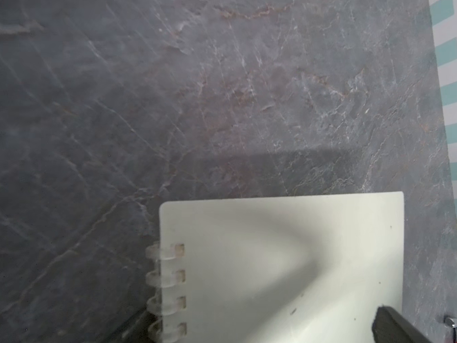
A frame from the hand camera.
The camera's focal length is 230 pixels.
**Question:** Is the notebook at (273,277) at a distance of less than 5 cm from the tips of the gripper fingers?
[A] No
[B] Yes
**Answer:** B

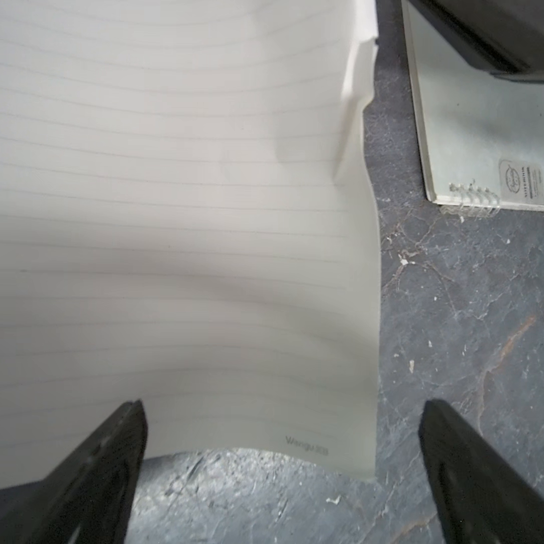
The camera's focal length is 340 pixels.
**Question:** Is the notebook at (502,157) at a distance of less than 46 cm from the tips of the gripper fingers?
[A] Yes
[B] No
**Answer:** A

